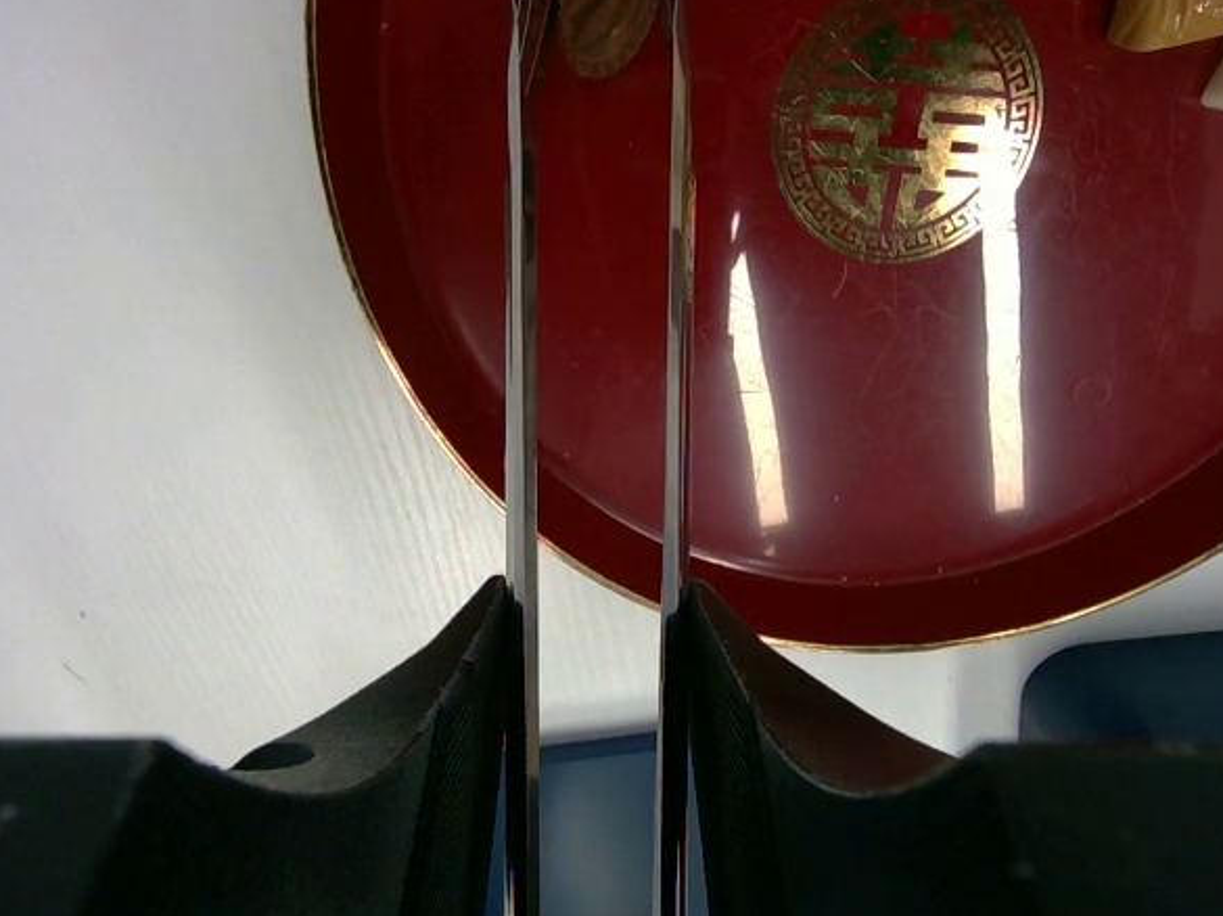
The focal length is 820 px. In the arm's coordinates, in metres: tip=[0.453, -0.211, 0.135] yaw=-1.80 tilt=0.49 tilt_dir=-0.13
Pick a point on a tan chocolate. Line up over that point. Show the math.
Tan chocolate: pixel (1152, 17)
Where the gripper would land: (619, 415)
Error right in the picture ≈ 0.124 m
Error up in the picture ≈ 0.105 m
Picture right, in the arm's axes = (cos(yaw), sin(yaw)) = (cos(-1.80), sin(-1.80)) = (-0.227, -0.974)
Picture up, in the arm's axes = (-sin(yaw), cos(yaw)) = (0.974, -0.227)
Move = error right × picture right + error up × picture up = 0.124 × (-0.227, -0.974) + 0.105 × (0.974, -0.227) = (0.074, -0.145) m
Goal = tip + move = (0.453, -0.211) + (0.074, -0.145) = (0.527, -0.356) m
Distance to move = √(0.074² + (-0.145)²) = 0.163 m
Lined up to begin with (within 0.02 m)? 0.163 ≥ 0.02, so no
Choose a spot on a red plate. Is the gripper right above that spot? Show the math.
Red plate: pixel (985, 406)
Where the gripper would land: (619, 415)
Error right in the picture ≈ 0.111 m
Error up in the picture ≈ 0.005 m
Picture right, in the arm's axes = (cos(yaw), sin(yaw)) = (cos(-1.80), sin(-1.80)) = (-0.227, -0.974)
Picture up, in the arm's axes = (-sin(yaw), cos(yaw)) = (0.974, -0.227)
Move = error right × picture right + error up × picture up = 0.111 × (-0.227, -0.974) + 0.005 × (0.974, -0.227) = (-0.020, -0.109) m
Goal = tip + move = (0.453, -0.211) + (-0.020, -0.109) = (0.433, -0.320) m
Distance to move = √((-0.020)² + (-0.109)²) = 0.111 m
Lined up (within 0.02 m)? 0.111 ≥ 0.02, so no
